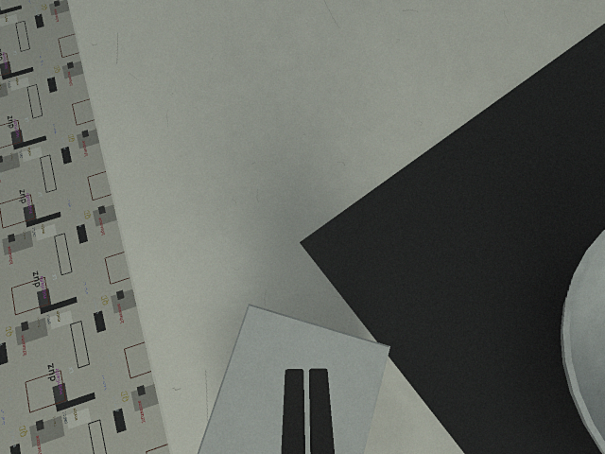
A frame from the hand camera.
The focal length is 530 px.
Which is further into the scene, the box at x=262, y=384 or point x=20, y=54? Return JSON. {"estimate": "point x=20, y=54"}
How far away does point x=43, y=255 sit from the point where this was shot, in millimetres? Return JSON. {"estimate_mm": 1001}
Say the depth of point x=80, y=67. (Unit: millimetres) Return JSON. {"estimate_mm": 1140}
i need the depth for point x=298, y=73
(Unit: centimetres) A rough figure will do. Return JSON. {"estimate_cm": 36}
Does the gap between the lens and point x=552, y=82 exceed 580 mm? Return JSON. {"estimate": false}
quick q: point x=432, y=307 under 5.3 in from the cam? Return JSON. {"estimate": false}
